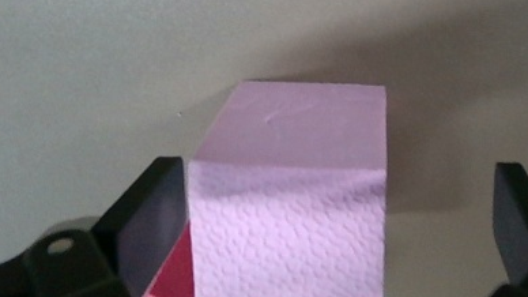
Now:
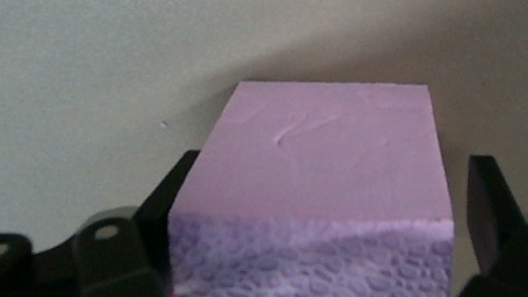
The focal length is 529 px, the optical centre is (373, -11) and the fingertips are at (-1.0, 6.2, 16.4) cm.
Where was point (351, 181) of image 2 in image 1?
[318, 145]
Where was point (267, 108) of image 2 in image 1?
[261, 99]
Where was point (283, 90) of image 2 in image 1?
[274, 87]
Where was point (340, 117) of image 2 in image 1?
[315, 106]
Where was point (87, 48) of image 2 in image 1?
[123, 52]
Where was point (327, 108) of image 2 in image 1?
[306, 100]
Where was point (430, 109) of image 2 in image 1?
[384, 102]
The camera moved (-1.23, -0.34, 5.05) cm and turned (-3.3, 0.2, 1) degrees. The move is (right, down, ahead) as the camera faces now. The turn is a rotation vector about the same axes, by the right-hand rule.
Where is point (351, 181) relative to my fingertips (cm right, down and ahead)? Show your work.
Match in image 1: (318, 145)
Lens distortion: small
Without the rotation = (318, 145) rotated by (3.3, -0.2, -1) degrees = (319, 113)
Parallax in y = 113 - 181 = -68 px
Pixels from centre = 113 - (-11) = 124 px
Depth = (focal length * move down - pixels from centre * move ahead) / parallax = (529 * (-0.34) - 124 * 5.05) / (-68) = (-179.86 - 626.2) / (-68) = -806.06 / (-68) = 11.9 cm
Right of the camera = (x - centre x) * depth / focal length = (351 - 373) * 11.9 / 529 = -0.5 cm
Down from the camera = (y - centre y) * depth / focal length = (181 - (-11)) * 11.9 / 529 = 4.3 cm
From the fingertips = (right, down, depth) - fingertips = (-0.5, 4.3, 11.9) - (-1.0, 6.2, 16.4) = (0.5, -1.9, -4.5) cm
Would closing now pinch that exact spot? no
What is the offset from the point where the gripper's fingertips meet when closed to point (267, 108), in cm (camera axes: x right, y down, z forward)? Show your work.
Match in image 1: (261, 99)
Lens distortion: small
Without the rotation = (261, 99) rotated by (3.3, -0.2, -1) degrees = (262, 70)
Parallax in y = 70 - 108 = -38 px
Pixels from centre = 70 - (-11) = 81 px
Depth = (focal length * move down - pixels from centre * move ahead) / parallax = (529 * (-0.34) - 81 * 5.05) / (-38) = (-179.86 - 409.05) / (-38) = -588.91 / (-38) = 15.5 cm
Right of the camera = (x - centre x) * depth / focal length = (267 - 373) * 15.5 / 529 = -3.1 cm
Down from the camera = (y - centre y) * depth / focal length = (108 - (-11)) * 15.5 / 529 = 3.5 cm
From the fingertips = (right, down, depth) - fingertips = (-3.1, 3.5, 15.5) - (-1.0, 6.2, 16.4) = (-2.1, -2.7, -0.9) cm
Would closing now pinch that exact spot? no
